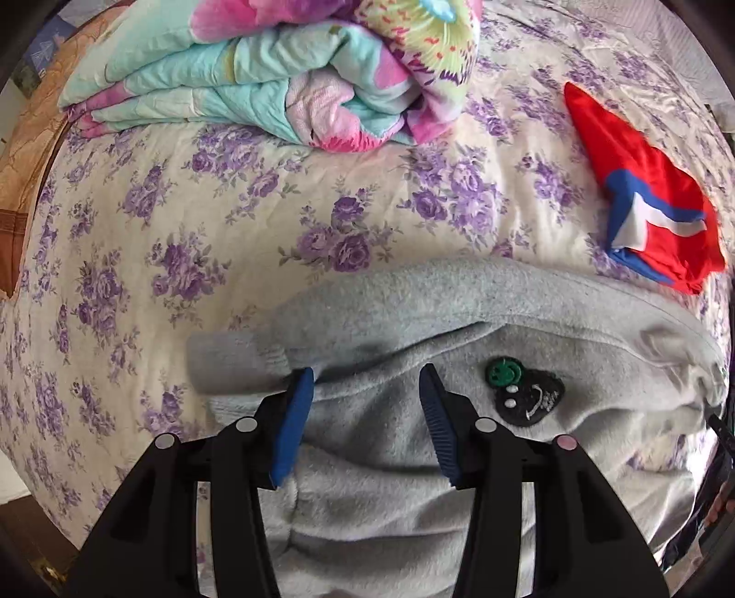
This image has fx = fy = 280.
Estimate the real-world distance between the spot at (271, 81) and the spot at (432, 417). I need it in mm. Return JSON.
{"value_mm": 195}
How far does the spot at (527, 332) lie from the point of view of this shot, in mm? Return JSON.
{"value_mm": 132}
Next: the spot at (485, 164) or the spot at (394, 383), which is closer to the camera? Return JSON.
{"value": "spot at (394, 383)"}
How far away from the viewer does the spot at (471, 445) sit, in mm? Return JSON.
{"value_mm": 70}
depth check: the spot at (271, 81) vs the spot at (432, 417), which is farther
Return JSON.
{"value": "spot at (271, 81)"}
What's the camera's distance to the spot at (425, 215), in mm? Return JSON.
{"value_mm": 147}
